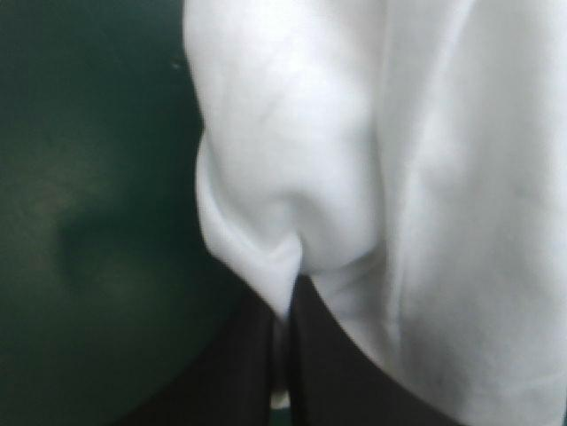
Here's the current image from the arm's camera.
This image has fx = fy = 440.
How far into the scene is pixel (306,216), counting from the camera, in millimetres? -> ~106 mm
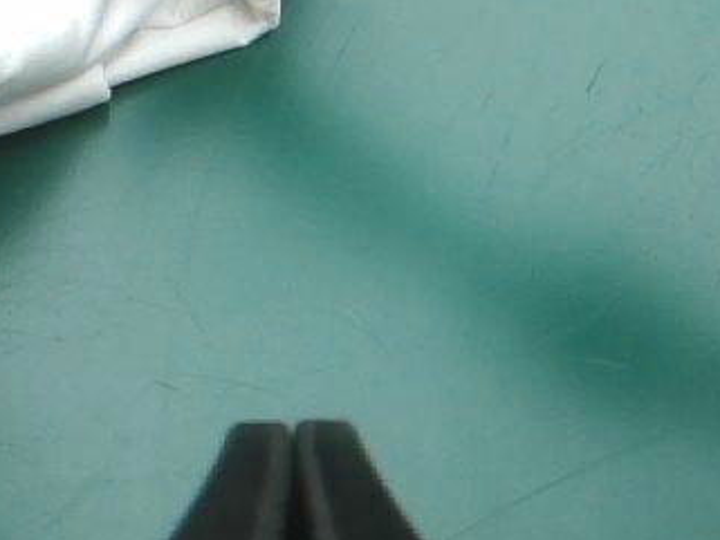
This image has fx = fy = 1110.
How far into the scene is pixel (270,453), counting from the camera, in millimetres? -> ~107 mm
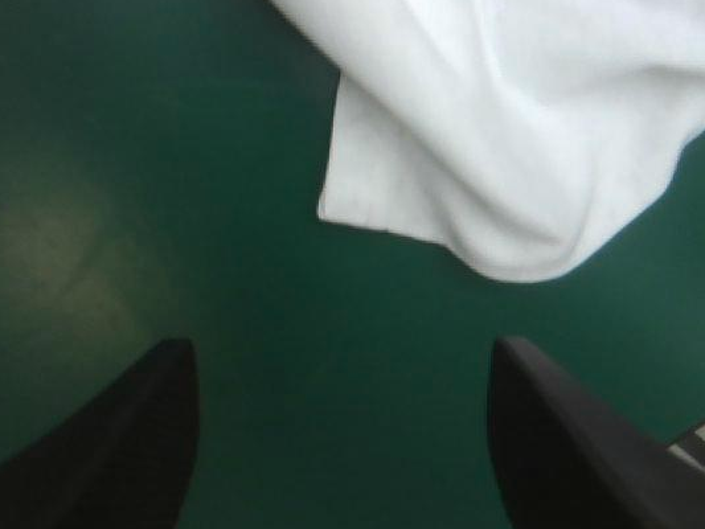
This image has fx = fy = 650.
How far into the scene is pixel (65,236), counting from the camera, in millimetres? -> ~183 mm
